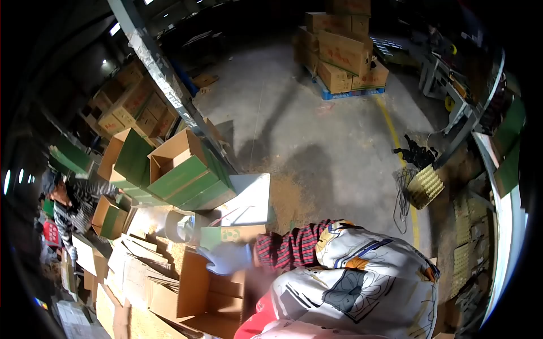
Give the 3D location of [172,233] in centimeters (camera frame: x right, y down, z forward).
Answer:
(-45.8, 30.5, 70.1)

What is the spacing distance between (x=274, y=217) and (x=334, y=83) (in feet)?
5.639

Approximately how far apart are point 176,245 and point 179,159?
0.430 meters

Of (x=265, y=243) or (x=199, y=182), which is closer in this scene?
(x=265, y=243)

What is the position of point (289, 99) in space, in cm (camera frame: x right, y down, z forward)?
(29.4, -95.2, 219.6)

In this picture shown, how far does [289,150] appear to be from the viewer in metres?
1.797

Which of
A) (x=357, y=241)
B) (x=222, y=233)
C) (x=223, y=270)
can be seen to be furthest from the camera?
(x=222, y=233)

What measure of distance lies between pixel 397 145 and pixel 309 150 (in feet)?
3.450

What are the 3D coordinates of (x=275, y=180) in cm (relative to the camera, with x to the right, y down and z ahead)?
(7.5, 11.1, 170.3)

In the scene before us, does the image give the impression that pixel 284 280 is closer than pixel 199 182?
Yes

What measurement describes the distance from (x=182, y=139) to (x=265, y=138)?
4.497ft

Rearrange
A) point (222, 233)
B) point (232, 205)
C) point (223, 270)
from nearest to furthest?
point (223, 270) → point (222, 233) → point (232, 205)

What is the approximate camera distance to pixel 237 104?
2367 millimetres

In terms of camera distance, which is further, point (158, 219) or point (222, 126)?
point (222, 126)

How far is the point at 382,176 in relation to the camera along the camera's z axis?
1.448 m

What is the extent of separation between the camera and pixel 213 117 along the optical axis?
2.281 meters

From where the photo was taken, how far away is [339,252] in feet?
0.760

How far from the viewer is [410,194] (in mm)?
1273

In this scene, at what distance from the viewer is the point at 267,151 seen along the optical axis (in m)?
1.893

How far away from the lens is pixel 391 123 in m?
1.709

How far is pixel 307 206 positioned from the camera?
150.2 cm

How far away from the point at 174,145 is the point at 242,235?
1.518 feet

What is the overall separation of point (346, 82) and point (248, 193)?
6.063ft
